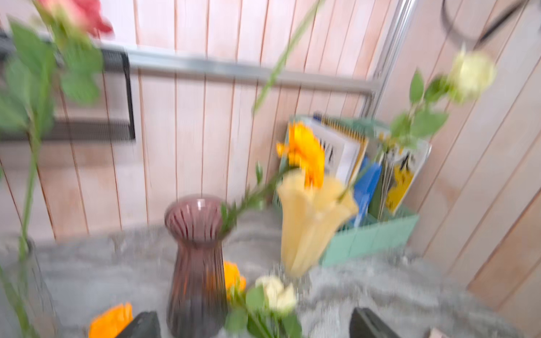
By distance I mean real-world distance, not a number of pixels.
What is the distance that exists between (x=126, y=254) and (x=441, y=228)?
2.618ft

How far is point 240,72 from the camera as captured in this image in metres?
0.579

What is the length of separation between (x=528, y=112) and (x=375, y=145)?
0.305m

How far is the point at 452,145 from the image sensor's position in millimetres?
670

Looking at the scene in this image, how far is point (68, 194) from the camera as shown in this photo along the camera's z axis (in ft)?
1.653

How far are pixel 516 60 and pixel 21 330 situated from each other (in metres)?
0.958

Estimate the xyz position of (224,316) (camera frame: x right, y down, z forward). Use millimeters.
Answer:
(-79, 234, 398)

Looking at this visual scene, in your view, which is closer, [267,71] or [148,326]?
[148,326]

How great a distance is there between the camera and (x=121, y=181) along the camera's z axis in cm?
55.4

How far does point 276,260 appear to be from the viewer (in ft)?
1.874

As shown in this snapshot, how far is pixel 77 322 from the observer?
1.208 feet

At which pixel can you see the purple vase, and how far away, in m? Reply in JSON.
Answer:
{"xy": [196, 270], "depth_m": 0.326}

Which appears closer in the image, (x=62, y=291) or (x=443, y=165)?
(x=62, y=291)

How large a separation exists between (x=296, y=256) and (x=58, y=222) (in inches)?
20.87

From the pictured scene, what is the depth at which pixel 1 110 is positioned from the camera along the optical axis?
0.758ft

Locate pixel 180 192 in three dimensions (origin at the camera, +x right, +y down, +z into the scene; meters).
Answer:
(-0.247, 0.062, 0.645)

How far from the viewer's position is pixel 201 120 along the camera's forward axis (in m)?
0.602

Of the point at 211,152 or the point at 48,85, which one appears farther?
the point at 211,152
